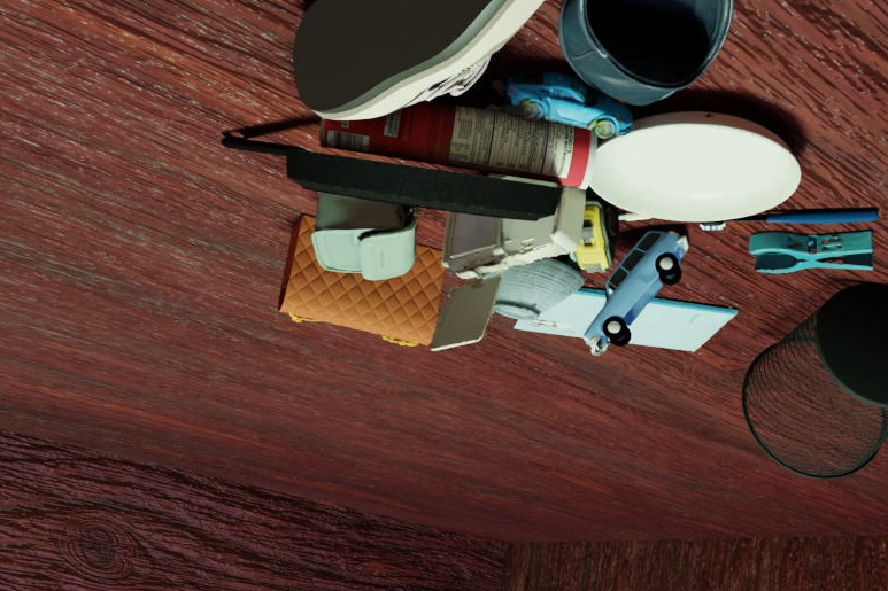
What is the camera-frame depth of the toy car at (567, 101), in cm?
82.9
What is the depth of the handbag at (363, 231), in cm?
109.5
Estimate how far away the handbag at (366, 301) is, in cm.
118.5
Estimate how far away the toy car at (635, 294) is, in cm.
109.1
